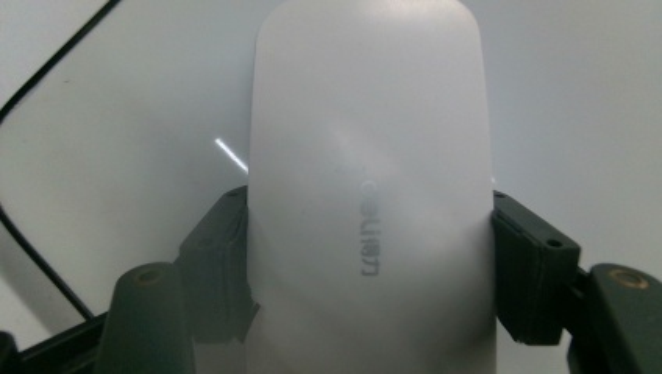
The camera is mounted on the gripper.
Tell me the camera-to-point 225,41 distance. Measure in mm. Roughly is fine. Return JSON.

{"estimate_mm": 123}

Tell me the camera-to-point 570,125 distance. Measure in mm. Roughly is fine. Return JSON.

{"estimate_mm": 129}

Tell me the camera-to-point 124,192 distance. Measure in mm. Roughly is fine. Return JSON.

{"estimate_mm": 117}

